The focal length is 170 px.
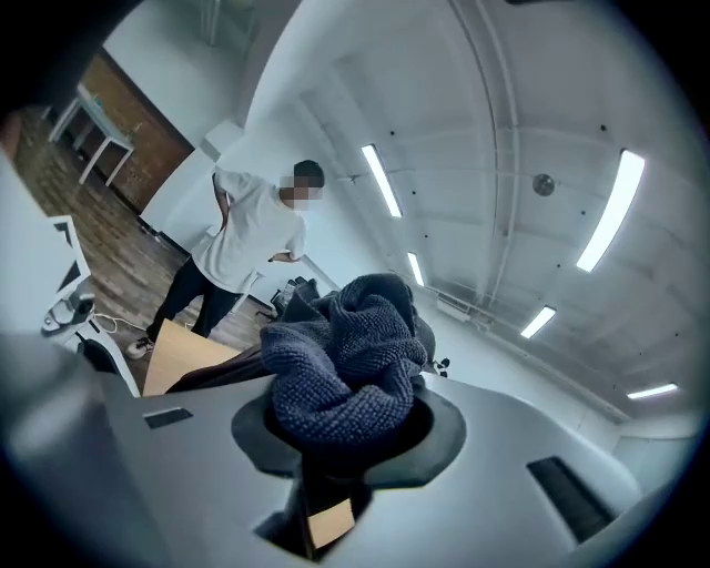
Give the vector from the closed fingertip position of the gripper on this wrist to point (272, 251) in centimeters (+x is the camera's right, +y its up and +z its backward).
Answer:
(-49.6, 24.6, -89.5)

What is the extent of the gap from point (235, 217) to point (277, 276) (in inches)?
109.27

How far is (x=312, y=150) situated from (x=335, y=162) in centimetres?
49.8

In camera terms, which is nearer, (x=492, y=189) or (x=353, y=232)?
(x=492, y=189)

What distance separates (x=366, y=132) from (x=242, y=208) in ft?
8.225

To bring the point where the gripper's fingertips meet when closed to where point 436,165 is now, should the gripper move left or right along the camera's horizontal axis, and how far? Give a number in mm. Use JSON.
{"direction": "right", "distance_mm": 1225}

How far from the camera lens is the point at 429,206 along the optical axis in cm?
269.8

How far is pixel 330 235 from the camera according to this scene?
3715 millimetres

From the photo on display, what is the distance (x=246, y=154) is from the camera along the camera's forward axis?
82.01 inches

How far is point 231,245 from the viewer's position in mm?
811

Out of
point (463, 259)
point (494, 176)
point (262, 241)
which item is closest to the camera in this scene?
point (262, 241)

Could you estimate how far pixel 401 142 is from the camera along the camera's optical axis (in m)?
1.995

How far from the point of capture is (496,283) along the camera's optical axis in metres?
2.784

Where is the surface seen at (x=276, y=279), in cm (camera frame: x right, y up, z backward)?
(-159.3, 5.7, -341.0)

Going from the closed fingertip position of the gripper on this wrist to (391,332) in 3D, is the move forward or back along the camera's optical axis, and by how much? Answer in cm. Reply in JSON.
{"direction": "back", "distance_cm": 2.3}

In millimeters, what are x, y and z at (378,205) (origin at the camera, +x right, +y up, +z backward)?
(589, 1640, -3420)

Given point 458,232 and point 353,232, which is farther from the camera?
point 353,232

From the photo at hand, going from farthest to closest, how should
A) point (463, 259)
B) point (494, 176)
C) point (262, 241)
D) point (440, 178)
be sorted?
point (463, 259) → point (440, 178) → point (494, 176) → point (262, 241)

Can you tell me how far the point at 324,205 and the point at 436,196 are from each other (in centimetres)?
216.2

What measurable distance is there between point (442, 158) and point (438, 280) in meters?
3.208

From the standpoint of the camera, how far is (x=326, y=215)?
135.52 inches

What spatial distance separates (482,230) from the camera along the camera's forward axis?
2.283m

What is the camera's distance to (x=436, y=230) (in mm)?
3043

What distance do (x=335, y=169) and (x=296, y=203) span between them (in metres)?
2.736

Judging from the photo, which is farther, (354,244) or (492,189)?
(354,244)

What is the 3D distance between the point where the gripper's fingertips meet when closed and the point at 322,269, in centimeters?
395.0

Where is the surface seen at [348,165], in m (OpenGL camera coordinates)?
(-0.052, 2.304, -2.954)
